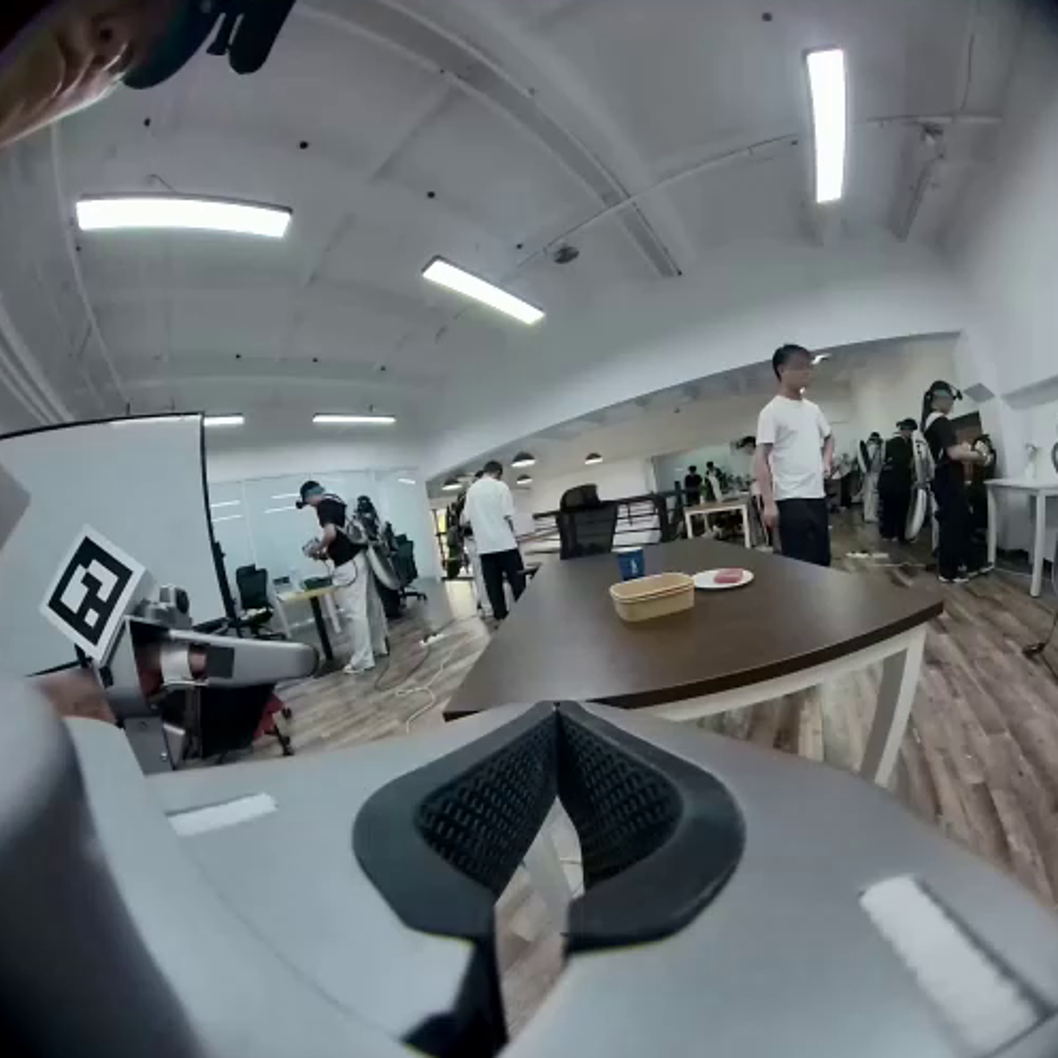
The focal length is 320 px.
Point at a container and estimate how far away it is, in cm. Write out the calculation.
Location: (660, 594)
Opposite edges: (617, 605), (693, 587)
Size in pixels = sqrt((693 - 617)**2 + (605 - 587)**2) = 78 px
True size ~ 16.5 cm
Distance = focal length * true size / size in pixels = 320 * 16.5 / 78 = 67.7 cm
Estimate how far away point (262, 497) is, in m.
3.814
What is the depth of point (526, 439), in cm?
458.4
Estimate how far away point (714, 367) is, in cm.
302.7
